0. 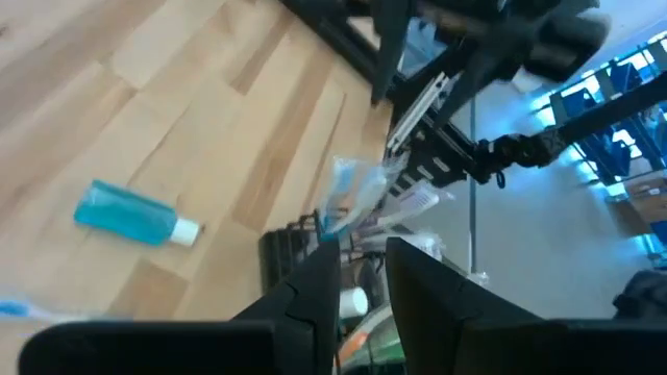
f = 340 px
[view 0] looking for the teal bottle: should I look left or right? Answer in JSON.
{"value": "left"}
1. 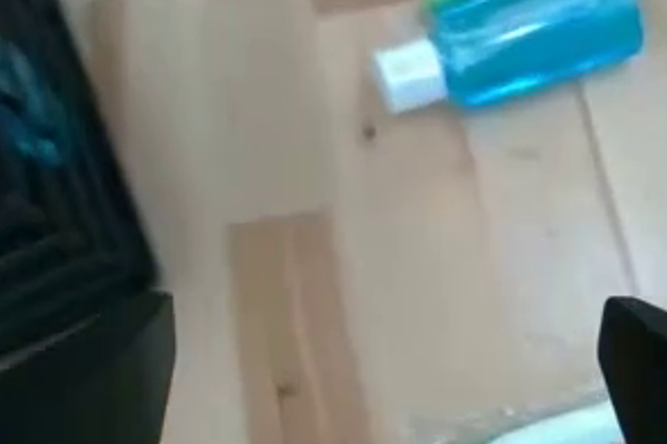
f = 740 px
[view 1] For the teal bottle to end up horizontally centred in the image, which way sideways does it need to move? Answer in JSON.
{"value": "left"}
